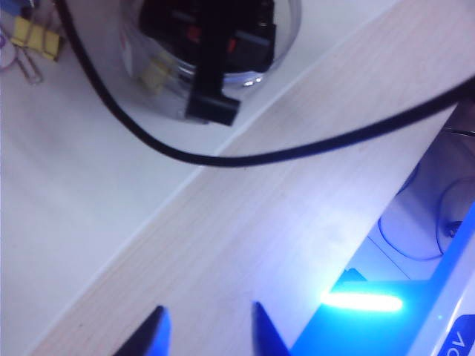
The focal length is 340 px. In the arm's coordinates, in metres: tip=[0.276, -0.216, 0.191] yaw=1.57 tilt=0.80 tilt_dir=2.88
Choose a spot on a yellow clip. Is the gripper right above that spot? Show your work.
Yellow clip: at (30, 35)
Going straight down, the gripper lands at: (171, 283)
Error right in the picture ~ -0.098 m
Error up in the picture ~ 0.143 m
Picture right, in the arm's axes = (cos(yaw), sin(yaw)) = (cos(1.57), sin(1.57)) = (0.001, 1.000)
Picture up, in the arm's axes = (-sin(yaw), cos(yaw)) = (-1.000, 0.001)
Move = error right * picture right + error up * picture up = -0.098 * (0.001, 1.000) + 0.143 * (-1.000, 0.001) = (-0.143, -0.098) m
Goal = tip + move = (0.276, -0.216) + (-0.143, -0.098) = (0.133, -0.314) m
Length of the move = sqrt((-0.143)**2 + (-0.098)**2) = 0.173 m
Lined up (within 0.02 m)? 0.173 >= 0.02, so no
